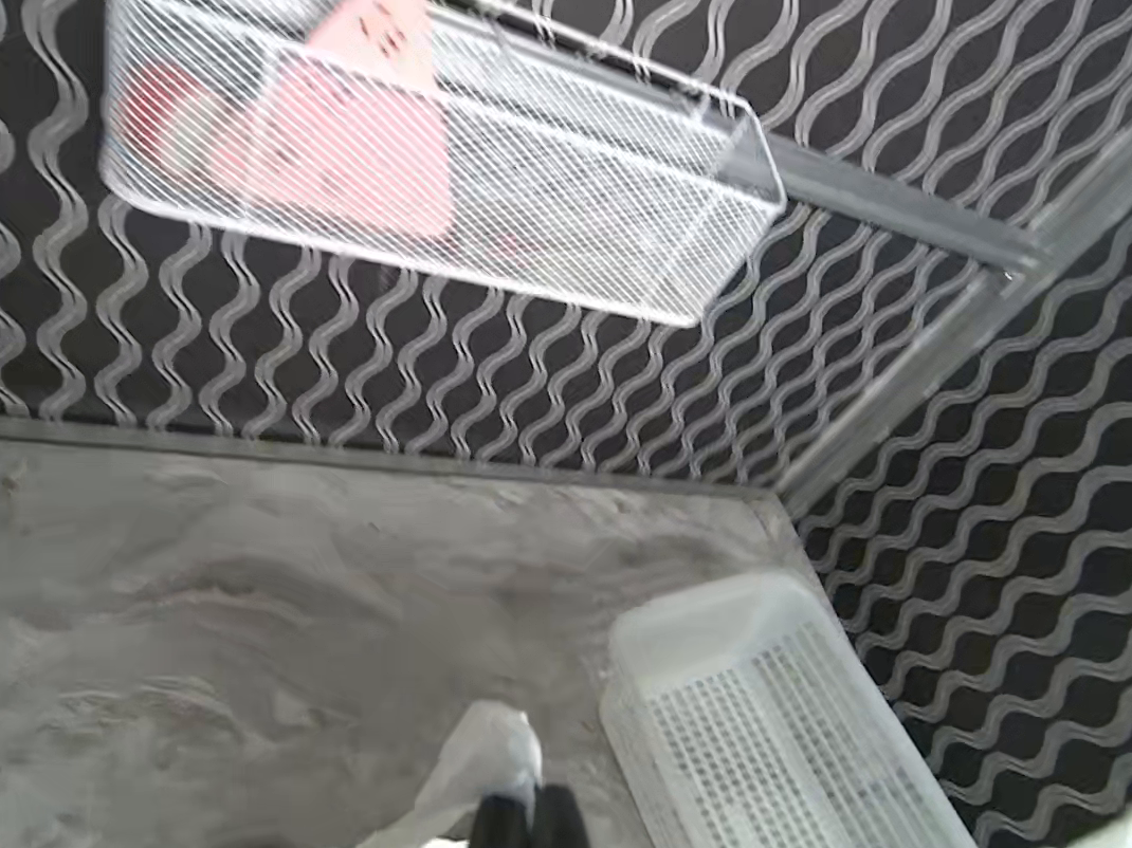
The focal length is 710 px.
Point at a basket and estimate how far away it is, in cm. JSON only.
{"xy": [504, 157], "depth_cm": 38.8}
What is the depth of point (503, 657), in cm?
63.3
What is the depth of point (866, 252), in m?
0.702
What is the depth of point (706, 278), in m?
0.487
